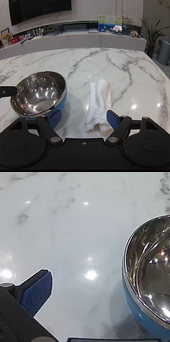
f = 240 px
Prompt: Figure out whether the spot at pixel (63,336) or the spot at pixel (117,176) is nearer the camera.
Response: spot at pixel (63,336)

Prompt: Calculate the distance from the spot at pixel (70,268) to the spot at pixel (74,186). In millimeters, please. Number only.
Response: 160

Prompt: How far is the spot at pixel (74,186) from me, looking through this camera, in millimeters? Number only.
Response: 369

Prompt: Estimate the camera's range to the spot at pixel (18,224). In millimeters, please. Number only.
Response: 310

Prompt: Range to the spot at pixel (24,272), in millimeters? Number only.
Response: 263

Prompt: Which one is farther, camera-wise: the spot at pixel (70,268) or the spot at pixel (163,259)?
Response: spot at pixel (70,268)

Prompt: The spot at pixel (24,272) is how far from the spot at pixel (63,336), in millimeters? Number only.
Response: 87

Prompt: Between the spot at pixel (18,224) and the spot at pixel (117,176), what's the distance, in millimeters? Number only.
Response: 193

